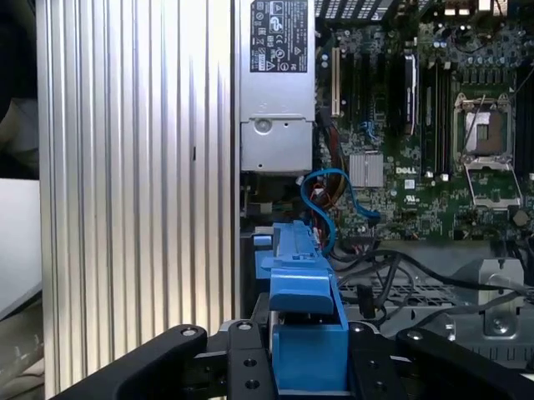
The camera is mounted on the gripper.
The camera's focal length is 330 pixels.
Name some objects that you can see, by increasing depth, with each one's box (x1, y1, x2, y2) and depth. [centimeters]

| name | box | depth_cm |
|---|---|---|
| black cable | [375, 254, 401, 308] | 26.4 |
| black cable | [413, 292, 521, 328] | 32.3 |
| black cable | [386, 267, 415, 321] | 35.6 |
| blue cable | [359, 122, 379, 142] | 42.2 |
| green motherboard | [317, 24, 534, 240] | 42.3 |
| blue cable | [300, 168, 380, 256] | 42.9 |
| CPU socket | [452, 93, 522, 209] | 43.1 |
| black cable | [330, 247, 359, 272] | 43.3 |
| black cable | [510, 242, 528, 274] | 43.9 |
| black cable | [337, 249, 522, 294] | 43.9 |
| black cable | [334, 252, 374, 272] | 44.2 |
| ribbed aluminum panel | [37, 0, 238, 397] | 45.2 |

